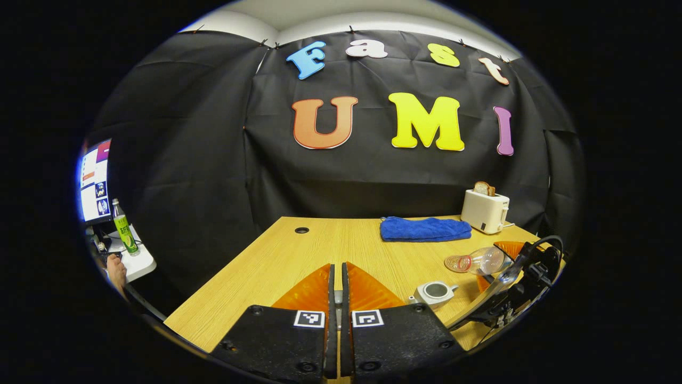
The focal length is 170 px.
Q: Measure the folded blue cloth near column 425, row 229 to the wooden table near column 298, row 256, straight line. (Unit: inches) Roughly is fine.
A: 16 in
Q: The white toaster near column 485, row 210 is how far from the white teapot near column 434, row 292? (Unit: inches) Roughly is fine.
A: 19 in
Q: Estimate depth: the white teapot near column 434, row 292. (Unit: inches) Roughly is fine.
A: 8 in
Q: Tell me how far into the scene the wooden table near column 298, row 256 sits, measured from the camera. (Unit: inches) Roughly is fine.
A: 16 in
Q: Could you tell me how far apart point column 195, row 179 and point column 436, row 290 really are? (Unit: inches) Roughly is fine.
A: 32 in
Q: Is it point column 428, row 126 or the folded blue cloth near column 425, row 229 that's closer to the camera?
A: The folded blue cloth near column 425, row 229
Q: Let me know how far beyond point column 331, row 253 point column 353, row 139 sits along the viewing direction. (Unit: inches) Roughly is fine.
A: 9 in
